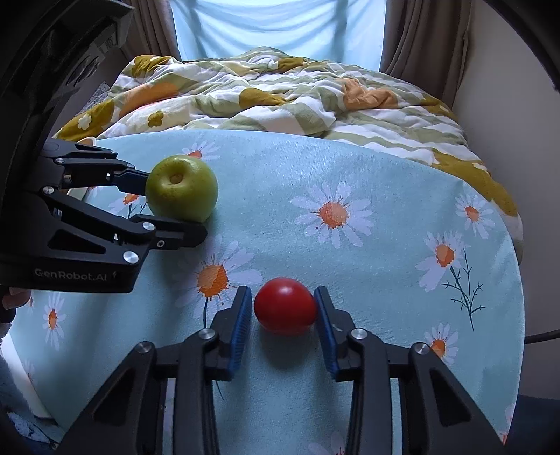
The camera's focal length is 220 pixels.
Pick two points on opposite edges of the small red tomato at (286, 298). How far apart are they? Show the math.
Actual size ~ 3.1 cm
Endpoints: (280, 334), (291, 278)
Size in the image = sqrt((291 - 280)**2 + (334 - 278)**2) = 57 px
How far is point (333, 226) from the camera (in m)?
0.151
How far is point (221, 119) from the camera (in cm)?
54.2
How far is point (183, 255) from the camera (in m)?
0.145
